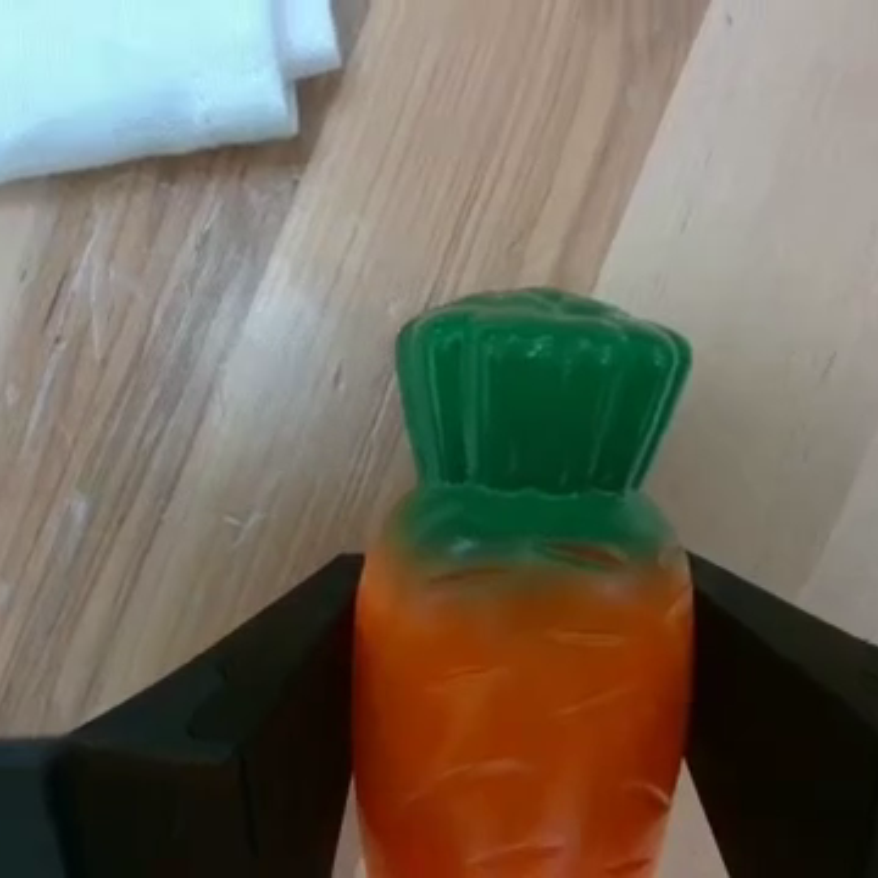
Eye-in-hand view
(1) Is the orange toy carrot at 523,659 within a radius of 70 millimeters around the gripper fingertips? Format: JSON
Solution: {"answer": true}
